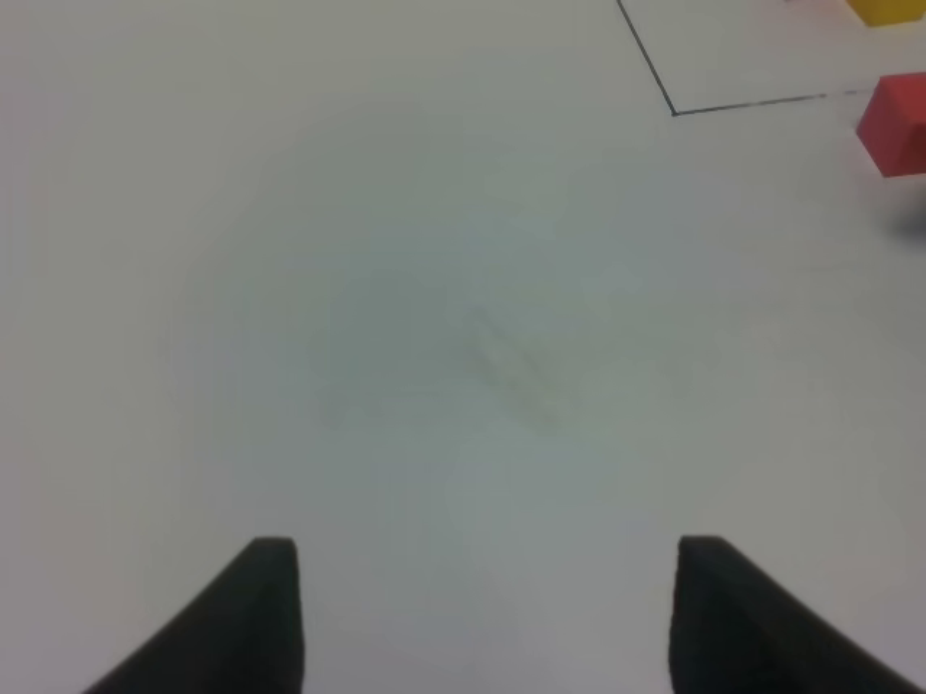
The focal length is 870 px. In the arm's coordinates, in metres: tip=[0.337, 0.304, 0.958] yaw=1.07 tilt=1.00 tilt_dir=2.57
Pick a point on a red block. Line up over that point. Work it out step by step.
Red block: at (897, 129)
Spot straight below the gripper: below the image
Gap right in the image ≈ 0.248 m
Gap up in the image ≈ 0.317 m
Image right, in the arm's axes = (cos(yaw), sin(yaw)) = (cos(1.07), sin(1.07)) = (0.480, 0.877)
Image up, in the arm's axes = (-sin(yaw), cos(yaw)) = (-0.877, 0.480)
Move = gap right × image right + gap up × image up = 0.248 × (0.480, 0.877) + 0.317 × (-0.877, 0.480) = (-0.159, 0.370) m
New position = tip + move = (0.337, 0.304) + (-0.159, 0.370) = (0.178, 0.674) m
Length of the move = √((-0.159)² + 0.370²) = 0.403 m
Lined up before moving (within 0.02 m)? 0.403 ≥ 0.02, so no
